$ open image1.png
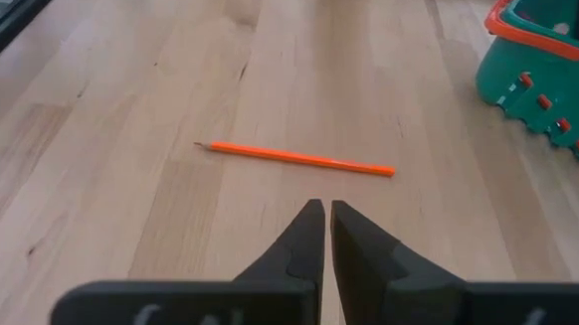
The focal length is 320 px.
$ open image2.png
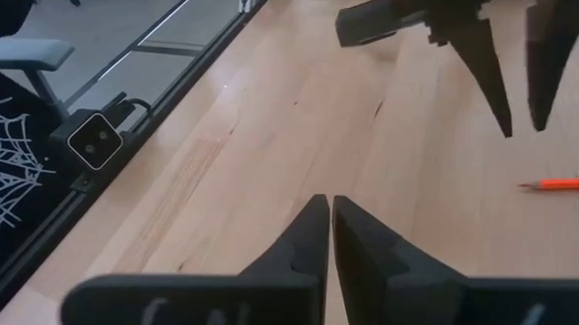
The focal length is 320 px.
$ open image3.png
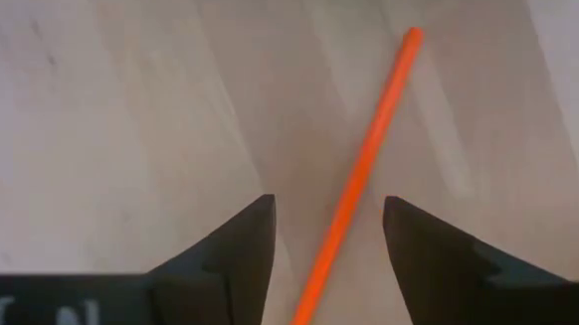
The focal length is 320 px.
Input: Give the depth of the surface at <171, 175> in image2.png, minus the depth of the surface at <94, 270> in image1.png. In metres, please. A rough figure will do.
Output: 0.10 meters
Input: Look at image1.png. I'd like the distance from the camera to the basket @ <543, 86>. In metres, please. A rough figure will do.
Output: Roughly 0.30 meters
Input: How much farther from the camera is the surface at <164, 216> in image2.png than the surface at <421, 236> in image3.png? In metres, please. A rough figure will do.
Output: 0.21 meters
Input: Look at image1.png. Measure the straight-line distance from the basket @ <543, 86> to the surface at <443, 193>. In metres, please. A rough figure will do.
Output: Roughly 0.15 meters
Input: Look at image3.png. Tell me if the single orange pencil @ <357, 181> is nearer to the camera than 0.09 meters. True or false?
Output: False
